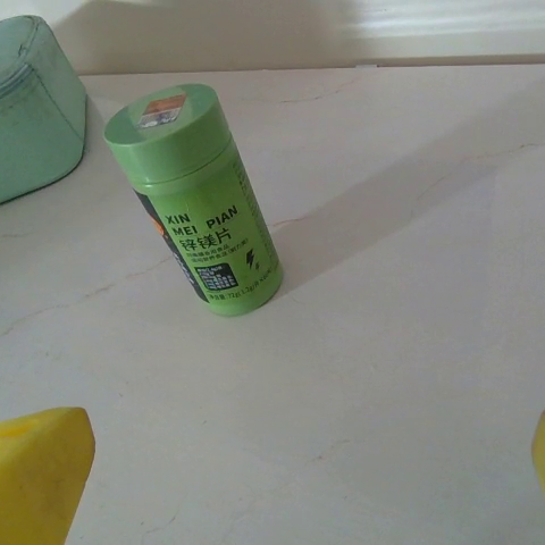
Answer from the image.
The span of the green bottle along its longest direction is 11 cm.
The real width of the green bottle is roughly 5 cm.
